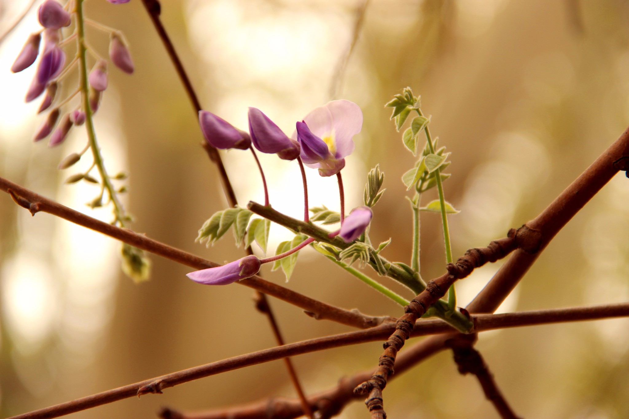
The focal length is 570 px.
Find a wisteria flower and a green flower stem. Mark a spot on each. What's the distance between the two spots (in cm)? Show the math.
Wisteria flower: at (329, 135), depth ≈ 16.7 cm
Green flower stem: at (373, 263), depth ≈ 15.0 cm
Offset across the image ≈ 3.7 cm
Depth offset = 16.7 - 15.0 = 1.7 cm
Distance = √(offset across the image² + depth offset²) = √(3.7² + 1.7²) = 4.1 cm
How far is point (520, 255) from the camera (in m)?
0.185
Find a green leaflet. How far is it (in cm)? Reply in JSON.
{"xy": [438, 207], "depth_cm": 19.5}
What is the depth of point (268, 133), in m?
0.146
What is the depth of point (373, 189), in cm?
15.2
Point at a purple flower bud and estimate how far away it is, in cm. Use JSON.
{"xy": [228, 272], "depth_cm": 14.5}
